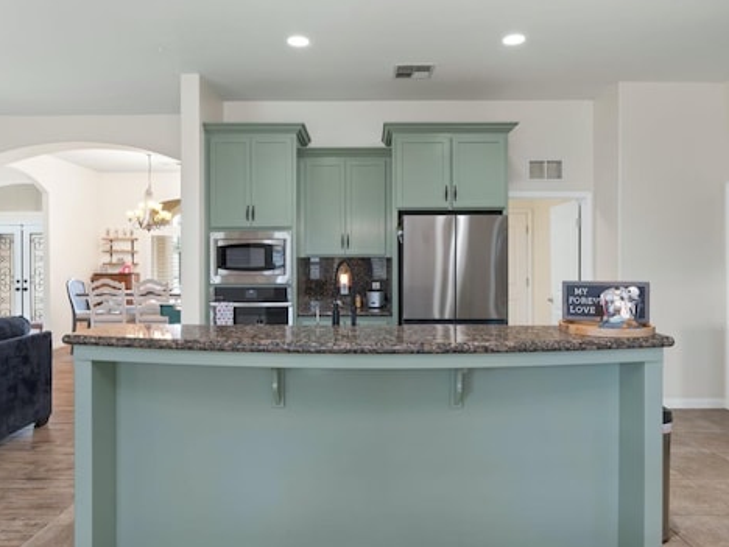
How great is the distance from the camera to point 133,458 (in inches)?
94.8

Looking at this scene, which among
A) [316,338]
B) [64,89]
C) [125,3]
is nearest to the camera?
[316,338]

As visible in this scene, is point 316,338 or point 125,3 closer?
point 316,338

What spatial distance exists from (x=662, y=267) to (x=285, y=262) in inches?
126

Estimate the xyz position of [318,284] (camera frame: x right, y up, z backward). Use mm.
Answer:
(-426, -99, -5150)

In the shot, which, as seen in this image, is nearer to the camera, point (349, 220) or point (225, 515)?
point (225, 515)

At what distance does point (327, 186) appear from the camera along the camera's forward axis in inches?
194

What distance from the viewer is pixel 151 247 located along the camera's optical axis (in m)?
9.60

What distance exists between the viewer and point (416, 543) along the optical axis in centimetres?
241

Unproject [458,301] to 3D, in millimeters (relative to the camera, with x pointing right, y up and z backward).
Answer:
(760, -225, -4513)

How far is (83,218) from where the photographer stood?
8989mm

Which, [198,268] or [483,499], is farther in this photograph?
[198,268]

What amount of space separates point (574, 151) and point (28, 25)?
4.48 meters

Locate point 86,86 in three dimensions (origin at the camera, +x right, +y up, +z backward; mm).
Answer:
(-2366, 1591, -4685)

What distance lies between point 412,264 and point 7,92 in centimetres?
385

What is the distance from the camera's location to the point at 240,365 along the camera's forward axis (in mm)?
2056

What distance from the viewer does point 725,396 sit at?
483 centimetres

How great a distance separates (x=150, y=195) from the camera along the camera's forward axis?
25.2ft

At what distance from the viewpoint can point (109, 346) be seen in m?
2.16

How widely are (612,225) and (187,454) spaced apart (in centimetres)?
404

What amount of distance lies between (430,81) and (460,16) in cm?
118

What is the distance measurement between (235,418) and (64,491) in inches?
61.2

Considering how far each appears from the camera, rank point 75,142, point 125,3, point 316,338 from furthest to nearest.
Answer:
point 75,142
point 125,3
point 316,338
